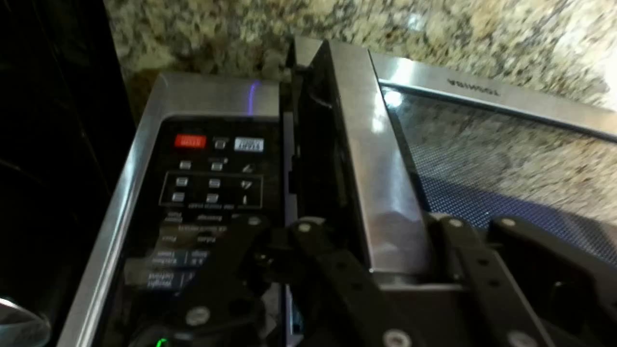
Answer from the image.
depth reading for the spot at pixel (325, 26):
30 centimetres
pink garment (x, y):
pink garment not visible
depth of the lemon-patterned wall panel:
lemon-patterned wall panel not visible
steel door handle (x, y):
(371, 159)
